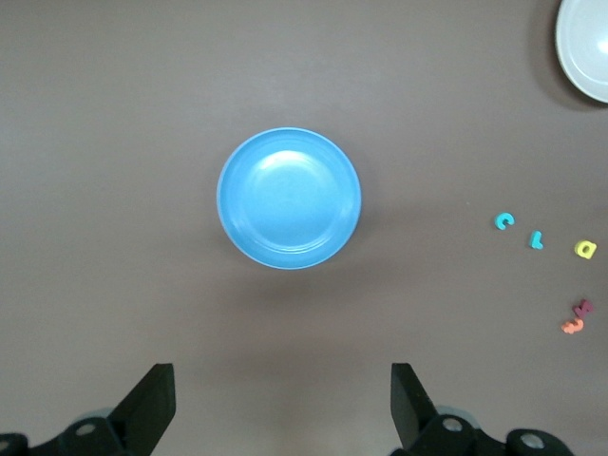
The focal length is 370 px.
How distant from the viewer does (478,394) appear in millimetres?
606

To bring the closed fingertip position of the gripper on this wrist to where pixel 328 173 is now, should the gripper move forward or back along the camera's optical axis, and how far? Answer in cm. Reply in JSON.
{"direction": "forward", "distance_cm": 35.3}

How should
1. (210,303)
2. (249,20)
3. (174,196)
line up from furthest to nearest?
(210,303)
(174,196)
(249,20)

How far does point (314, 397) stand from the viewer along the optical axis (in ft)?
1.979

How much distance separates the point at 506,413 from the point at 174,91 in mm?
727

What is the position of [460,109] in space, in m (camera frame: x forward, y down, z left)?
(0.508, -0.170, -0.213)

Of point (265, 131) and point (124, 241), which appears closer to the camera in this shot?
point (265, 131)

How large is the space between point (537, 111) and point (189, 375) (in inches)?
25.80

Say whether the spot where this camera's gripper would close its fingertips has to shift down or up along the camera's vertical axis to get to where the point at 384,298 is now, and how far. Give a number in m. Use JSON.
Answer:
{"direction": "down", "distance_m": 0.040}

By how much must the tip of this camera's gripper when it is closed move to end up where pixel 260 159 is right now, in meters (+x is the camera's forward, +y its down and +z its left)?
(0.349, -0.164, 0.054)

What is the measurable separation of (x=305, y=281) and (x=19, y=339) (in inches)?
18.20

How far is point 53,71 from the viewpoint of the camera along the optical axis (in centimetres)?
49.3

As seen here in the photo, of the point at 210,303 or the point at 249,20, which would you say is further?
the point at 210,303

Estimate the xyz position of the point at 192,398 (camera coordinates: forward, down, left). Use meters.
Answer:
(0.602, 0.274, 0.189)

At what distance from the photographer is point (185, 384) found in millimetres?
596

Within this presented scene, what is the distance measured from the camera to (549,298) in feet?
1.870

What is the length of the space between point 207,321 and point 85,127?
330 millimetres

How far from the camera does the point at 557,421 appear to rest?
0.619 meters

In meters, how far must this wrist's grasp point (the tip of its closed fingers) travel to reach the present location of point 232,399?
0.501

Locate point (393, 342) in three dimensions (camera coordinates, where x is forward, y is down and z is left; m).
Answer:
(0.583, 0.175, -0.138)

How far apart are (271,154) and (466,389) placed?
0.491 metres

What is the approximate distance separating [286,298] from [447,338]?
10.42 inches

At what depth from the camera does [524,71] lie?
49.8 centimetres

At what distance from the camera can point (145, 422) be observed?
0.406 ft

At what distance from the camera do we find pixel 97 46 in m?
0.486

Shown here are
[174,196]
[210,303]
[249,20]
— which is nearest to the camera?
[249,20]

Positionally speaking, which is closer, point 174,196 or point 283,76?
point 283,76
